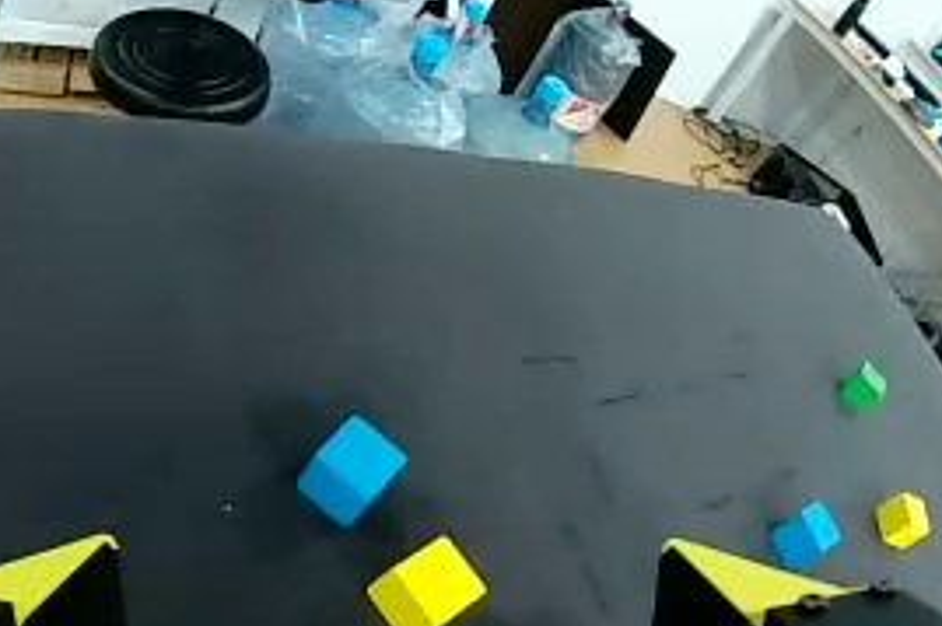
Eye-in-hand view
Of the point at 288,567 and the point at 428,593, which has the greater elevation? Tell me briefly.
The one that's higher is the point at 428,593.

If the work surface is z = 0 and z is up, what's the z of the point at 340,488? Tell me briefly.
Measured up from the work surface, the point at 340,488 is at 0.8 inches.

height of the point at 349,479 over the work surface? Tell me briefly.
Measured up from the work surface, the point at 349,479 is at 1.1 inches.

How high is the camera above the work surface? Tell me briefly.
The lens's height over the work surface is 10.8 inches.

